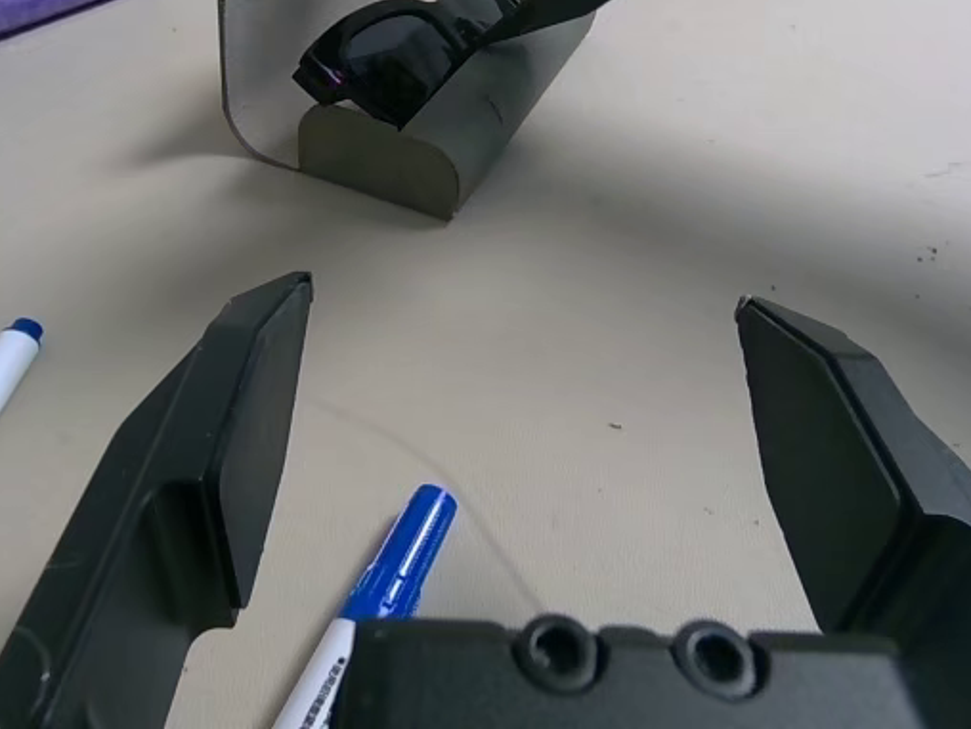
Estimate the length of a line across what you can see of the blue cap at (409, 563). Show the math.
Physical size ≈ 1.1 cm
Edge pixels: (382, 547), (427, 575)
Size in the image = √((427 − 382)² + (575 − 547)²) = 53 px
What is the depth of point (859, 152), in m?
0.286
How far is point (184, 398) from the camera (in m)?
0.086
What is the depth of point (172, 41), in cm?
30.8
